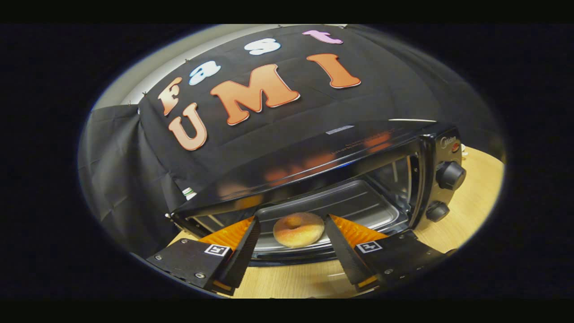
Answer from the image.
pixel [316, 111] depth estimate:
634 millimeters
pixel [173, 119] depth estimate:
661 millimeters
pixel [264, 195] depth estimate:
125 millimeters
